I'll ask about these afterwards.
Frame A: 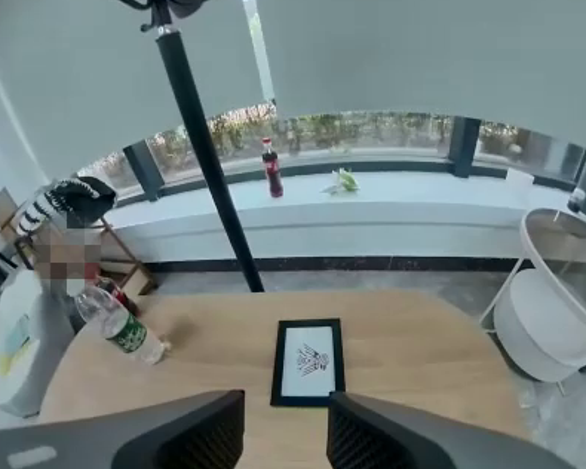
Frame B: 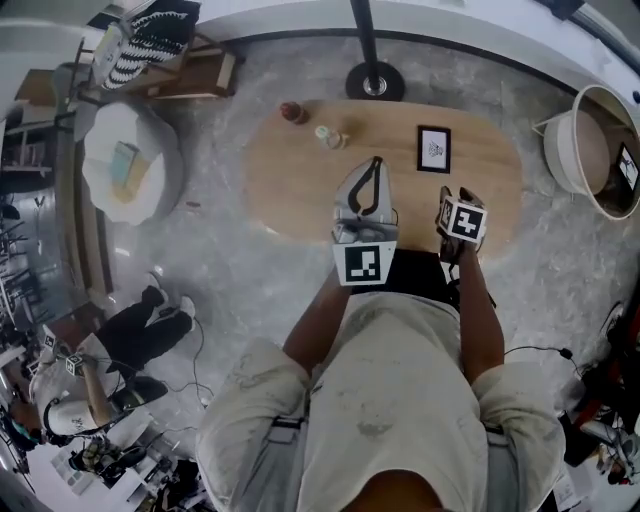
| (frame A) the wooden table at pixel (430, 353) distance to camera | 29.8 cm |
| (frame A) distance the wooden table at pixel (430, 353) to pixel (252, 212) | 81.6 cm |
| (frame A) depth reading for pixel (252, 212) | 95.2 cm |
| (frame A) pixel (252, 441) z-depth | 23.0 cm |
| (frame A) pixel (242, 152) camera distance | 121.3 cm |
